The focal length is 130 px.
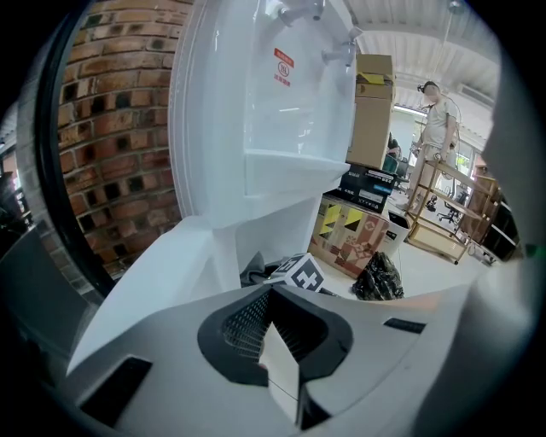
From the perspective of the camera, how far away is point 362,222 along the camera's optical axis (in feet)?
1.32

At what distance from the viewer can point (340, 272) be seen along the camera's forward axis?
1.661 feet

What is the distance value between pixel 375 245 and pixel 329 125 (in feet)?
1.40

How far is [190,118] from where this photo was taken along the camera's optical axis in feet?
0.24

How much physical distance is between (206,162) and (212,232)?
0.05 metres

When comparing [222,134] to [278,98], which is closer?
[222,134]

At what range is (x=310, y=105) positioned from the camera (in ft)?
0.48

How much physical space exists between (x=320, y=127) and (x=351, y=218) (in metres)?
0.35

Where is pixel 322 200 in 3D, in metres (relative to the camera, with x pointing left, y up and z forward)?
(-0.188, 0.063, 0.483)

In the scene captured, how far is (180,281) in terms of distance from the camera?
2.19 inches

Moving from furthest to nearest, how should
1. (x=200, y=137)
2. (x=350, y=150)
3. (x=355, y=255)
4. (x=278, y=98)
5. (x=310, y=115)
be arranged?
(x=355, y=255) > (x=350, y=150) > (x=310, y=115) > (x=278, y=98) > (x=200, y=137)

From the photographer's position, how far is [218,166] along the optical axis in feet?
0.24

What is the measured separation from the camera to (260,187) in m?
0.10

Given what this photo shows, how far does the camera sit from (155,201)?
0.30 metres

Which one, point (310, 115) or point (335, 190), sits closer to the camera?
point (310, 115)

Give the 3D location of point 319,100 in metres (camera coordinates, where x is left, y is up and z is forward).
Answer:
(-0.072, 0.184, 0.156)

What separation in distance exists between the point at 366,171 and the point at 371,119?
0.560 feet
